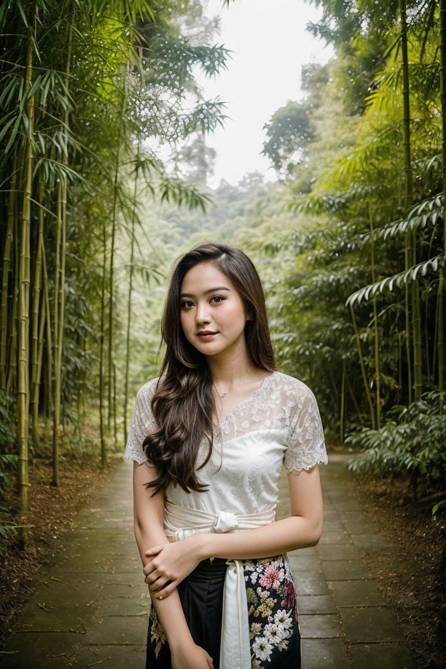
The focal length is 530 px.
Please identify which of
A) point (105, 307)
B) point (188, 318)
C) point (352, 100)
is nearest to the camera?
point (188, 318)

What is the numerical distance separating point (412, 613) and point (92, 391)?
394 centimetres

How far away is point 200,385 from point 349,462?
8.70 ft

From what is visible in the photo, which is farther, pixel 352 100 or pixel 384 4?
pixel 352 100

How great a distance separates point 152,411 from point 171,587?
333 millimetres

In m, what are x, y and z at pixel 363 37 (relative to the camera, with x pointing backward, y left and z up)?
(-3.41, -0.90, 1.90)

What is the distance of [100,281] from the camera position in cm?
482

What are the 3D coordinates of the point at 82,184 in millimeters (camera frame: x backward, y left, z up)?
(-3959, 1047, 1116)

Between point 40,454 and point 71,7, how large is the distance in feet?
9.97

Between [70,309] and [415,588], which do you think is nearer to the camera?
[415,588]

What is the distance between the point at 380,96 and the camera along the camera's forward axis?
331 centimetres

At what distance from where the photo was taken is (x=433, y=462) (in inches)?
109

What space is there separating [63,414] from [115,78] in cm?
266

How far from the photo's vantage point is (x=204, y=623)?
1020 millimetres

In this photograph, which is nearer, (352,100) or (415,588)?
(415,588)

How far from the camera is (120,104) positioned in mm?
3471

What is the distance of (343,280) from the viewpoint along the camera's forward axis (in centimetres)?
469

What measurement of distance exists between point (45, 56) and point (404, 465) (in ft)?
10.3

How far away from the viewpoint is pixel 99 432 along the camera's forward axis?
6.76 metres

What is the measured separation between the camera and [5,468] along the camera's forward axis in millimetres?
3408

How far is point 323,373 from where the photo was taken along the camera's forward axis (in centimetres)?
573

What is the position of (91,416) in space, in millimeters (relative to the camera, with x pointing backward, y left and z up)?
(-7477, 1847, -1146)

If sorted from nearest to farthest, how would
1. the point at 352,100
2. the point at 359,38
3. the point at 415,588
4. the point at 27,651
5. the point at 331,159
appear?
1. the point at 27,651
2. the point at 415,588
3. the point at 359,38
4. the point at 352,100
5. the point at 331,159
